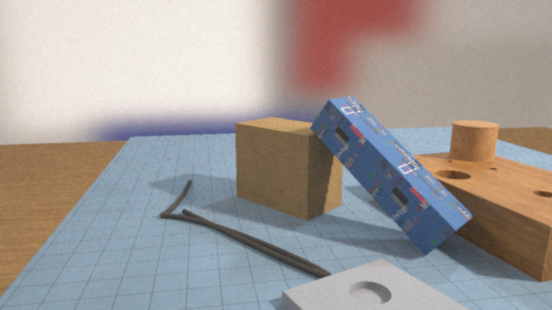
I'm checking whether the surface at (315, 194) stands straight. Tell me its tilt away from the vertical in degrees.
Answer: 0 degrees
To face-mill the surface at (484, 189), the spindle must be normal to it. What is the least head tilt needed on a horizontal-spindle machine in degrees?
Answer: 90 degrees
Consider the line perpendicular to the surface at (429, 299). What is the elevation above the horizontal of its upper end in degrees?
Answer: 90 degrees
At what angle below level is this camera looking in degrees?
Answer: 14 degrees
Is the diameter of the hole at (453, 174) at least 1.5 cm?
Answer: yes
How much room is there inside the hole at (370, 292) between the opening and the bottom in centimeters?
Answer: 0.6 cm
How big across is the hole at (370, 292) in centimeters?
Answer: 2.7 cm
